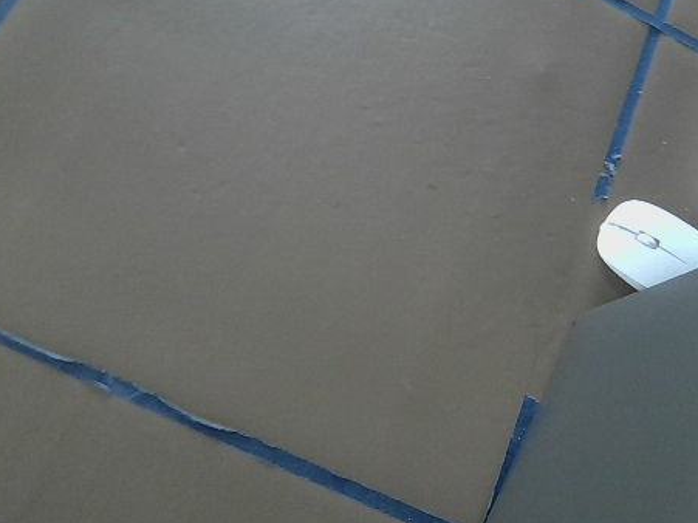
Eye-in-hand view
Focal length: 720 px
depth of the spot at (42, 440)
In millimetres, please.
That's 388mm.
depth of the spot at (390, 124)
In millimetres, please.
That's 473mm.
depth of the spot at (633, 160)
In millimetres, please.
That's 500mm.
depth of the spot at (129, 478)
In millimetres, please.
That's 390mm.
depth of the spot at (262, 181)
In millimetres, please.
That's 446mm.
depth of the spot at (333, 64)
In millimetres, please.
That's 477mm.
